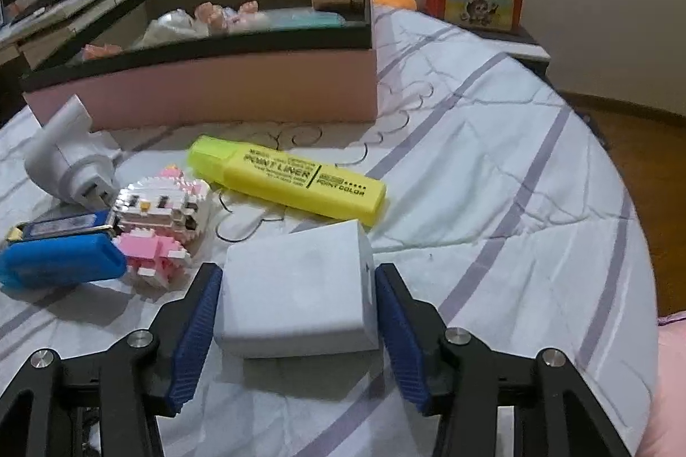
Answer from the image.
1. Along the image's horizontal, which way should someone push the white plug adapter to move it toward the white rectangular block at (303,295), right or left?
right
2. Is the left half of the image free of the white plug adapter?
no
